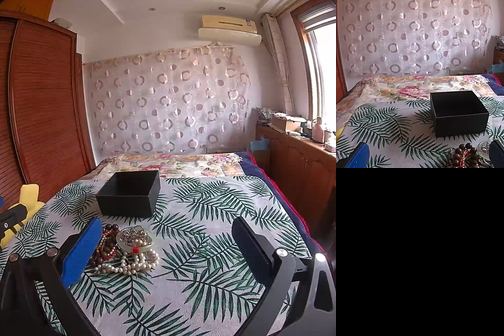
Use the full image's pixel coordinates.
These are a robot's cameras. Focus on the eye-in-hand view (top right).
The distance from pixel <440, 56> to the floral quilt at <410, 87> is 104cm.
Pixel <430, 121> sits 39cm from the camera.
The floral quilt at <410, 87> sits 139cm from the camera.
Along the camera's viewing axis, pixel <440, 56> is 223cm out.
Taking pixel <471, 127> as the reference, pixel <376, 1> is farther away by 156cm.
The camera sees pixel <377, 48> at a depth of 214cm.
